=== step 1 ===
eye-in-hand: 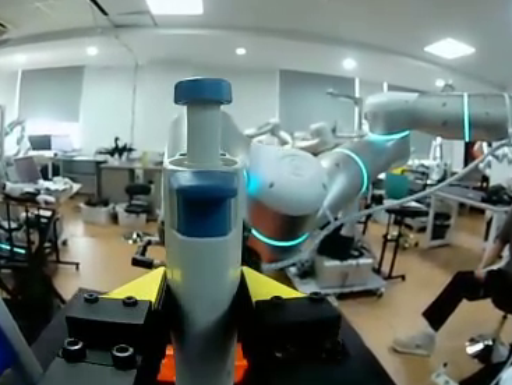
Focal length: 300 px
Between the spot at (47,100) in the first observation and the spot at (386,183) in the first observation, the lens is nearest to the spot at (386,183) in the first observation.
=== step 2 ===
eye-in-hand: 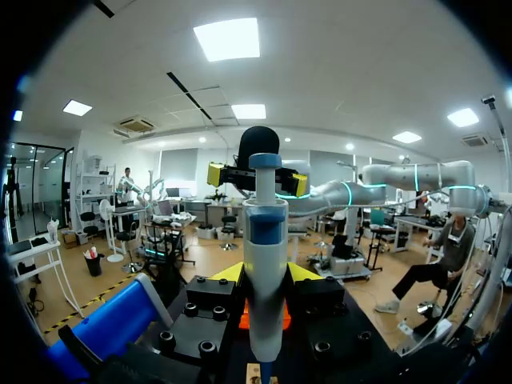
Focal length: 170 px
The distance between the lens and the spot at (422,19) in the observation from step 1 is 2.53m.
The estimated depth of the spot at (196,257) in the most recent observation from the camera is 2.56m.
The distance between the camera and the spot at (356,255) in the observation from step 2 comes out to 2.03m.
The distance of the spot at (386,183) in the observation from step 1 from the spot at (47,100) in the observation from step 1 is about 5.85m.
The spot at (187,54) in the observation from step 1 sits 4.34m from the camera.
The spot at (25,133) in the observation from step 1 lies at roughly 2.55m from the camera.
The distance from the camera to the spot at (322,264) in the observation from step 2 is 2.23m.
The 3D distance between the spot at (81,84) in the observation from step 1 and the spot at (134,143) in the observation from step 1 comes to 1.60m.
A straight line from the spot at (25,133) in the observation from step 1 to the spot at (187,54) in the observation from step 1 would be 2.84m long.
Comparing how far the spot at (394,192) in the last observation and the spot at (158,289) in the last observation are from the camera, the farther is the spot at (394,192) in the last observation.
